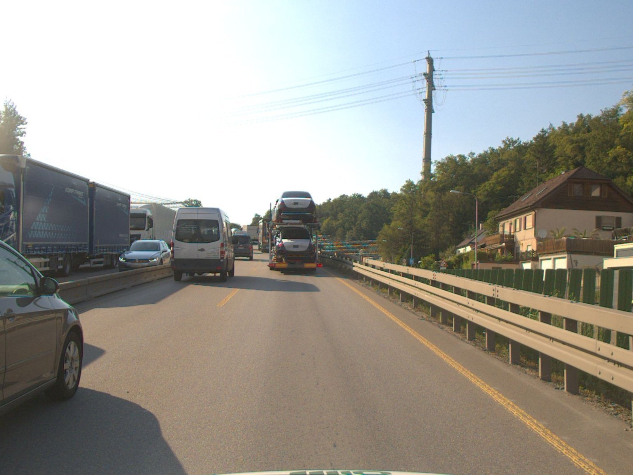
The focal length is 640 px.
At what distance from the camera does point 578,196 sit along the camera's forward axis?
5887 cm

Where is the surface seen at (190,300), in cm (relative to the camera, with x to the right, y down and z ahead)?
(-316, 150, 1595)

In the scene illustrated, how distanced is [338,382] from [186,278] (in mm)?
18752

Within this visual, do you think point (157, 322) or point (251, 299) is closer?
point (157, 322)

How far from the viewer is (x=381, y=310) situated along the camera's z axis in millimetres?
14132

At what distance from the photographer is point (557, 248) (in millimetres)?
50159

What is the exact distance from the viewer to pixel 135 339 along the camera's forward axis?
9767 mm

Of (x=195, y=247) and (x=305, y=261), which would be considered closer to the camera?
(x=195, y=247)

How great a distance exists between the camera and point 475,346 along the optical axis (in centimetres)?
947

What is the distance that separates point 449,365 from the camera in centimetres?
788

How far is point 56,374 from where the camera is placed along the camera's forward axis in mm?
5643

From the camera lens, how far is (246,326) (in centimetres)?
1132

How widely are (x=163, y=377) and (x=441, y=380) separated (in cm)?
304

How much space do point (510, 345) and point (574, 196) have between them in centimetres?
5412

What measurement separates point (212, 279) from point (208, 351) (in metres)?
16.8

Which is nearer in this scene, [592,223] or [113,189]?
[113,189]

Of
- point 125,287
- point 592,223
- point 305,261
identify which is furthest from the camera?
point 592,223

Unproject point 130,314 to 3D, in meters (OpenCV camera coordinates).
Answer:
(-3.85, 1.51, 13.17)

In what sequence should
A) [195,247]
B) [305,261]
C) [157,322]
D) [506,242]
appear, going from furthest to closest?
[506,242] → [305,261] → [195,247] → [157,322]

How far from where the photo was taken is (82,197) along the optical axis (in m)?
27.2

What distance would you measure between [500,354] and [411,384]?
2.45m

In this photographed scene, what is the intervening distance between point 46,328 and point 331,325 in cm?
666

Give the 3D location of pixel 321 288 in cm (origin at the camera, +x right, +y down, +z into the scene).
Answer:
(15, 158, 2087)
